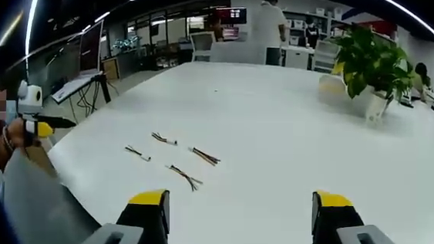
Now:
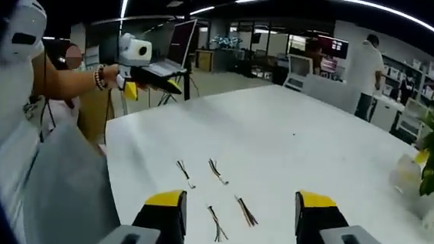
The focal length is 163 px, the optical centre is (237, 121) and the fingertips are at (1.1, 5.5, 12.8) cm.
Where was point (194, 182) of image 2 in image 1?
[148, 155]
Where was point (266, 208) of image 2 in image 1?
[220, 147]
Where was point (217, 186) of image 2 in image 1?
[168, 149]
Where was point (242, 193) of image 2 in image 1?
[193, 143]
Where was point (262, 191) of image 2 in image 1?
[210, 137]
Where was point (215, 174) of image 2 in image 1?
[162, 141]
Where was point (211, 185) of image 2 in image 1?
[163, 150]
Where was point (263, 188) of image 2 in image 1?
[209, 134]
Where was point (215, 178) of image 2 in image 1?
[164, 144]
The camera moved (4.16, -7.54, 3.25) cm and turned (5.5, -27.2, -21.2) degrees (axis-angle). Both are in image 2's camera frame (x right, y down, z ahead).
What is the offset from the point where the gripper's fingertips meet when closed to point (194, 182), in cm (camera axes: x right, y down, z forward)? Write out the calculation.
In image 1: (148, 155)
Lens distortion: too large to triangulate
Estimated depth: about 34.0 cm
Right of the camera: about -9.6 cm
Down from the camera: about 13.7 cm
From the fingertips = (right, down, depth) - fingertips = (-9.6, 13.7, 34.0) - (1.1, 5.5, 12.8) = (-10.7, 8.2, 21.2) cm
Between the fingers? no
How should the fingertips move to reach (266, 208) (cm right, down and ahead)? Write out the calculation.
In image 1: (220, 147)
Lens distortion: too large to triangulate
Estimated depth: about 29.5 cm
Right of the camera: about 5.9 cm
Down from the camera: about 17.6 cm
From the fingertips = (right, down, depth) - fingertips = (5.9, 17.6, 29.5) - (1.1, 5.5, 12.8) = (4.8, 12.1, 16.7) cm
Between the fingers? no
